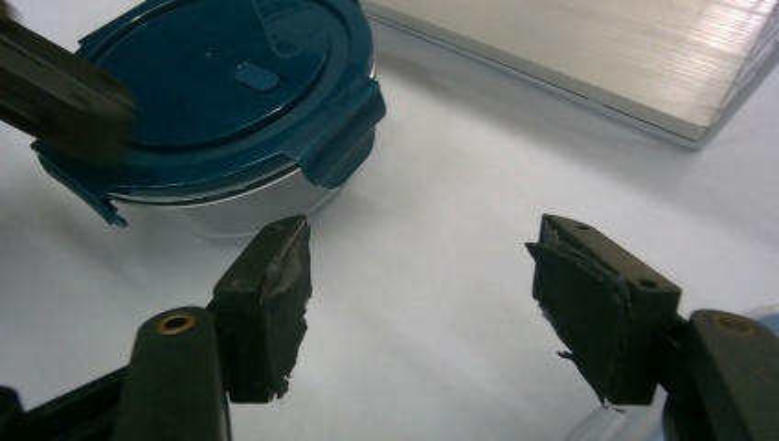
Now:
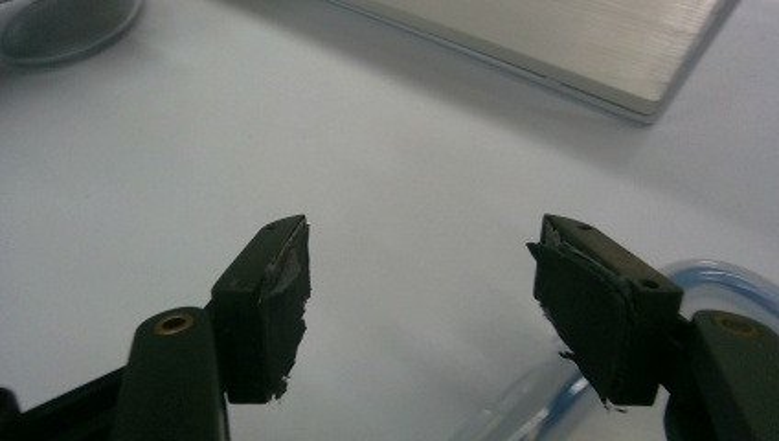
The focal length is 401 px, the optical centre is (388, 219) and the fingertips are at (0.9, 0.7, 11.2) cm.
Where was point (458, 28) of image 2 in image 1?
[496, 46]
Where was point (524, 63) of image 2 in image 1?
[565, 83]
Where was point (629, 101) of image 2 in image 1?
[675, 126]
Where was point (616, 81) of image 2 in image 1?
[662, 105]
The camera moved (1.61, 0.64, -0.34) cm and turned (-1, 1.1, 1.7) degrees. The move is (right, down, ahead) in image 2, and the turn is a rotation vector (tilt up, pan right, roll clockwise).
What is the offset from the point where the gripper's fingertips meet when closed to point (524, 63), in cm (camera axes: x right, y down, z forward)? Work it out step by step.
In image 1: (565, 83)
Lens distortion: small
With the camera's turn undone = (565, 83) rotated by (1, -1.1, -1.7) degrees = (553, 71)
Parallax in x = 553 - 524 = 29 px
Pixels from centre = 553 - 388 = 165 px
Depth = (focal length * move right - pixels from centre * move ahead) / parallax = (401 * 1.61 - 165 * (-0.34)) / 29 = (645.61 - (-56.1)) / 29 = 701.71 / 29 = 24.2 cm
Right of the camera = (x - centre x) * depth / focal length = (524 - 388) * 24.2 / 401 = 8.2 cm
Down from the camera = (y - centre y) * depth / focal length = (63 - 219) * 24.2 / 401 = -9.4 cm
Offset = (right, down, depth) - fingertips = (8.2, -9.4, 24.2) - (0.9, 0.7, 11.2) = (7.3, -10.1, 13.0) cm
Between the fingers? no
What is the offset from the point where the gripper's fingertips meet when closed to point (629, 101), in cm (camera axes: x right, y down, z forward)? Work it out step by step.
In image 1: (675, 126)
Lens distortion: small
With the camera's turn undone = (675, 126) rotated by (1, -1.1, -1.7) degrees = (662, 112)
Parallax in x = 662 - 629 = 33 px
Pixels from centre = 662 - 388 = 274 px
Depth = (focal length * move right - pixels from centre * move ahead) / parallax = (401 * 1.61 - 274 * (-0.34)) / 33 = (645.61 - (-93.16)) / 33 = 738.77 / 33 = 22.4 cm
Right of the camera ≈ 13.6 cm
Down from the camera ≈ -6.7 cm
Offset = (right, down, depth) - fingertips = (13.6, -6.7, 22.4) - (0.9, 0.7, 11.2) = (12.7, -7.4, 11.2) cm
Between the fingers? no
